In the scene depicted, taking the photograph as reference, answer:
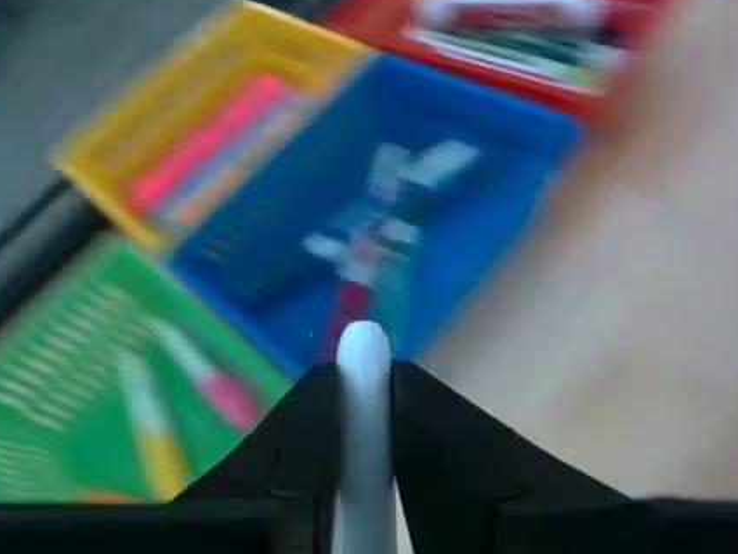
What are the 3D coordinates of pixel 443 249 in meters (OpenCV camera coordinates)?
(0.036, -0.013, 0.282)

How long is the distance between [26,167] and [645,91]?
202.5cm

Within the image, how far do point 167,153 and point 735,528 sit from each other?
1.143 feet

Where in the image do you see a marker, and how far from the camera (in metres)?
[362,367], 0.093 metres

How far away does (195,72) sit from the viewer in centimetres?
34.1

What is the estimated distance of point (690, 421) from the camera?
0.725 feet

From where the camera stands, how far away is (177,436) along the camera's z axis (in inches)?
10.07

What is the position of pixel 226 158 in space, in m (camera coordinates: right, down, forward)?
(-0.083, -0.069, 0.324)

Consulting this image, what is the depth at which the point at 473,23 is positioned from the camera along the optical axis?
0.330 metres

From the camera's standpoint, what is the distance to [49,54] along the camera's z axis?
2.199 meters

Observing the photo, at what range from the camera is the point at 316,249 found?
0.286 m

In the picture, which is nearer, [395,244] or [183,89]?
[395,244]

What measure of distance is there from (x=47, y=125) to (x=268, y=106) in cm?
197.6

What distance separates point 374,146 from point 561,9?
12.0 centimetres

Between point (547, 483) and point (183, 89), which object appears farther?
point (183, 89)

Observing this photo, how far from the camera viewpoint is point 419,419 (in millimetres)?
84

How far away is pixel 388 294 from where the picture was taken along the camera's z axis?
27.3cm
